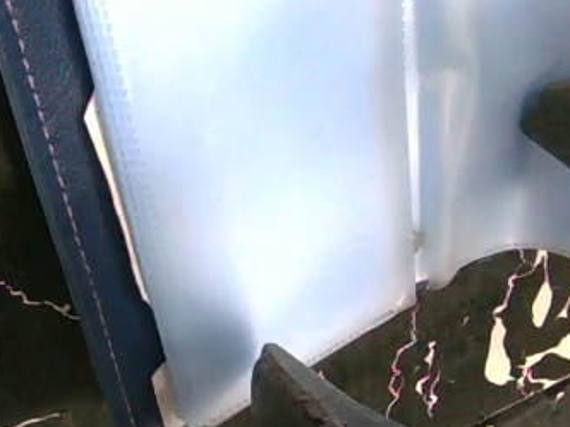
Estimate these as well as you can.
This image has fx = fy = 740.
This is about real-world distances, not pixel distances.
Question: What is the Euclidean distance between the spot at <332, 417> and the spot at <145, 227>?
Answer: roughly 2.0 inches

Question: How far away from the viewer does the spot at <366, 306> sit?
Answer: roughly 6.9 inches

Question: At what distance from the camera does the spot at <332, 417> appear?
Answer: roughly 4.0 inches

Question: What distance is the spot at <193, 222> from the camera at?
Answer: roughly 5.4 inches

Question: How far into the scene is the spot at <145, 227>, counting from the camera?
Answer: roughly 5.2 inches

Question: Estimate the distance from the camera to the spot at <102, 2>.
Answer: roughly 4.5 inches

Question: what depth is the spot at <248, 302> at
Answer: roughly 6.0 inches

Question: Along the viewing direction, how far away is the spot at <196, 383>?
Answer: roughly 6.0 inches

